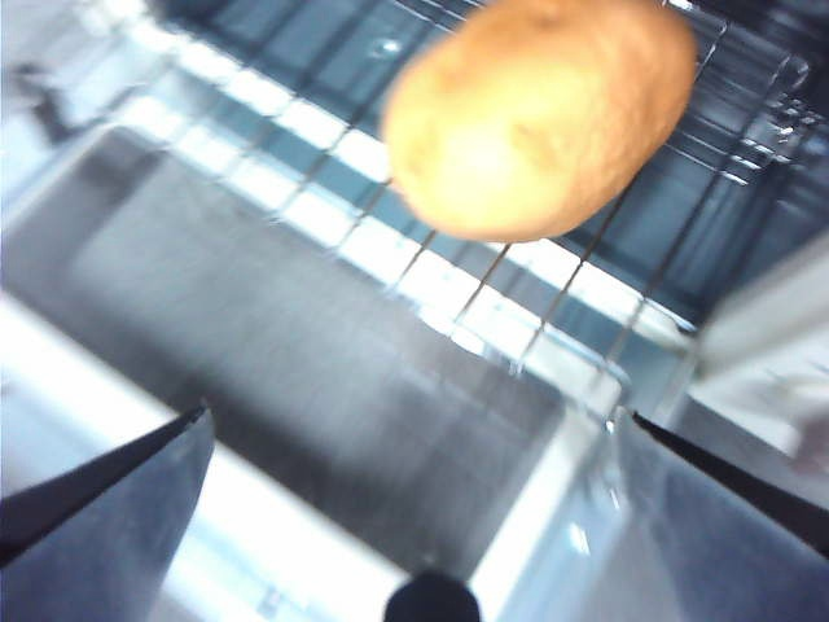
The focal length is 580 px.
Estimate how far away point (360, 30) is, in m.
0.256
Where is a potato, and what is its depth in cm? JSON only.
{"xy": [531, 115], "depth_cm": 15.5}
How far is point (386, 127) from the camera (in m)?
0.184
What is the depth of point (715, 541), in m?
0.077
